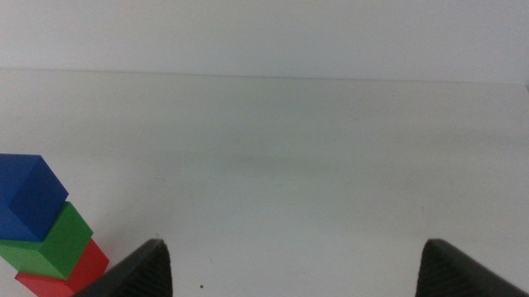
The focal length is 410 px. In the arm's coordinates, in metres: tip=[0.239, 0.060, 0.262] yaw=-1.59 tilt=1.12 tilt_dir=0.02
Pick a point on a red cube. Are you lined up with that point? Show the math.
Red cube: pixel (52, 290)
Spot straight below the gripper: below the image
Error right in the image: about -0.221 m
Error up in the image: about 0.110 m
Image right, in the arm's axes = (cos(yaw), sin(yaw)) = (cos(-1.59), sin(-1.59)) = (-0.019, -1.000)
Image up, in the arm's axes = (-sin(yaw), cos(yaw)) = (1.000, -0.019)
Move = error right * image right + error up * image up = -0.221 * (-0.019, -1.000) + 0.110 * (1.000, -0.019) = (0.114, 0.219) m
Target = tip + move = (0.239, 0.060) + (0.114, 0.219) = (0.353, 0.279) m
Length of the move = sqrt(0.114^2 + 0.219^2) = 0.247 m
Lined up (within 0.02 m)? 0.247 >= 0.02, so no
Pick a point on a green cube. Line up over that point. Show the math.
Green cube: pixel (47, 258)
Spot straight below the gripper: below the image
Error right in the image: about -0.196 m
Error up in the image: about 0.106 m
Image right, in the arm's axes = (cos(yaw), sin(yaw)) = (cos(-1.59), sin(-1.59)) = (-0.019, -1.000)
Image up, in the arm's axes = (-sin(yaw), cos(yaw)) = (1.000, -0.019)
Move = error right * image right + error up * image up = -0.196 * (-0.019, -1.000) + 0.106 * (1.000, -0.019) = (0.110, 0.194) m
Target = tip + move = (0.239, 0.060) + (0.110, 0.194) = (0.349, 0.254) m
Length of the move = sqrt(0.110^2 + 0.194^2) = 0.223 m
Already lined up (within 0.02 m)? 0.223 >= 0.02, so no
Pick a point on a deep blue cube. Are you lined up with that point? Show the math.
Deep blue cube: pixel (24, 190)
Spot straight below the gripper: below the image
Error right in the image: about -0.193 m
Error up in the image: about 0.127 m
Image right, in the arm's axes = (cos(yaw), sin(yaw)) = (cos(-1.59), sin(-1.59)) = (-0.019, -1.000)
Image up, in the arm's axes = (-sin(yaw), cos(yaw)) = (1.000, -0.019)
Move = error right * image right + error up * image up = -0.193 * (-0.019, -1.000) + 0.127 * (1.000, -0.019) = (0.131, 0.191) m
Target = tip + move = (0.239, 0.060) + (0.131, 0.191) = (0.370, 0.251) m
Length of the move = sqrt(0.131^2 + 0.191^2) = 0.232 m
Lined up (within 0.02 m)? 0.232 >= 0.02, so no
